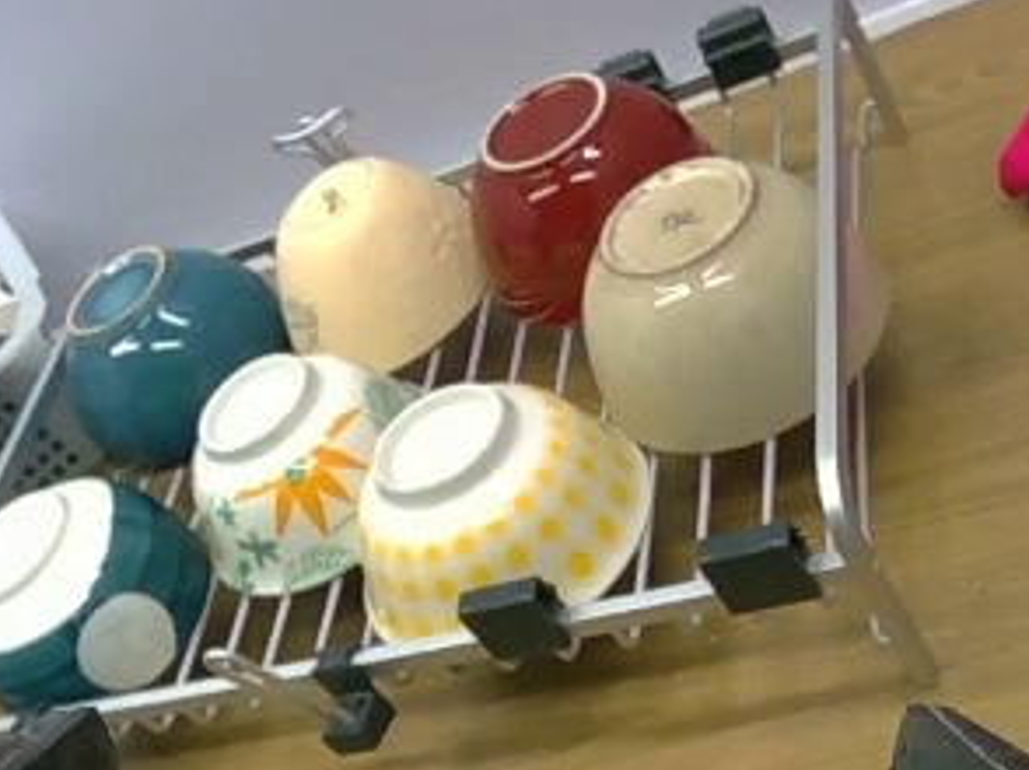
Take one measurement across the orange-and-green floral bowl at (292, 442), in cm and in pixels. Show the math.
True size: about 10.6 cm
Edge pixels: (244, 594), (324, 355)
Size in pixels = sqrt((324 - 244)^2 + (594 - 355)^2) = 252 px
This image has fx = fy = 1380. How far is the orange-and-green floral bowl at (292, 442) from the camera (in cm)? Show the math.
Depth = focal length * true size / size in pixels = 1380 * 10.6 / 252 = 58.0 cm
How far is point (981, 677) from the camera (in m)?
0.45
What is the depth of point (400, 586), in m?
0.49
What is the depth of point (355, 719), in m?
0.49
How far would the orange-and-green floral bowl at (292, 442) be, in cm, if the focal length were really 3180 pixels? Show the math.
Depth = focal length * true size / size in pixels = 3180 * 10.6 / 252 = 133.8 cm
